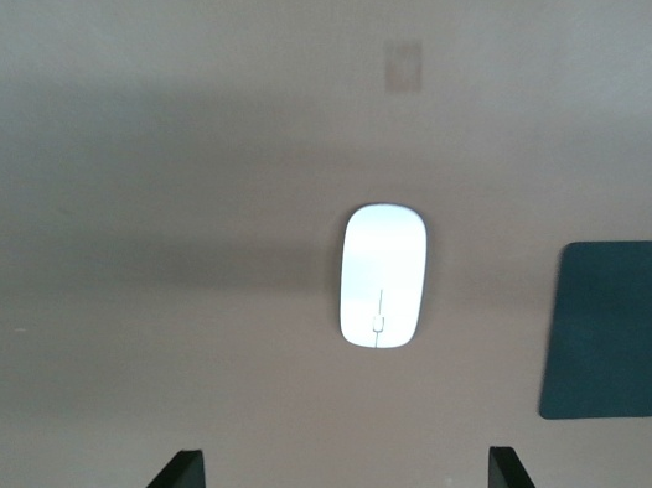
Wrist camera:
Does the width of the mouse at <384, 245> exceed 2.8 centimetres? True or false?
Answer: True.
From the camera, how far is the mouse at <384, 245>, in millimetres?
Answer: About 338 millimetres.
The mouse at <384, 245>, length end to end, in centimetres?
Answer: About 11 centimetres.
